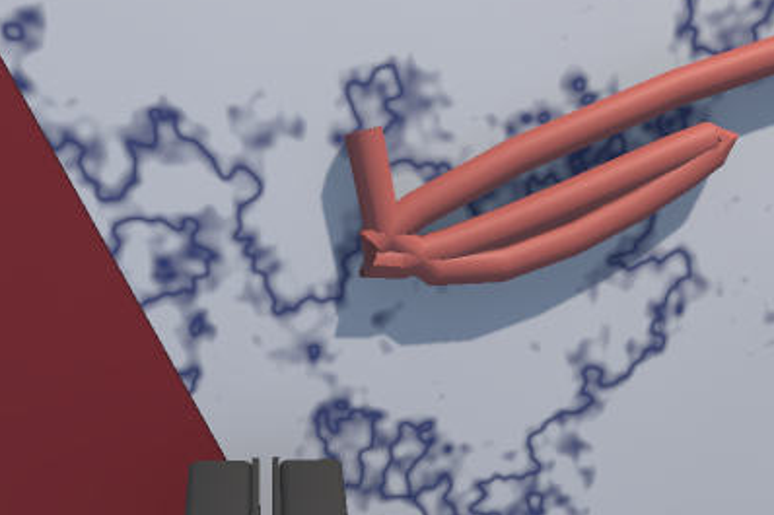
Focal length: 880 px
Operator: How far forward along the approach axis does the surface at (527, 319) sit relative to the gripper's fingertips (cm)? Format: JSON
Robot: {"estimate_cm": 2.1}
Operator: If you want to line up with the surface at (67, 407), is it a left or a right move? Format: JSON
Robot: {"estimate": "left"}
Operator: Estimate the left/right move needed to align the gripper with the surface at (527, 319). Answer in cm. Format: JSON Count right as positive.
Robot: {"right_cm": 4.8}
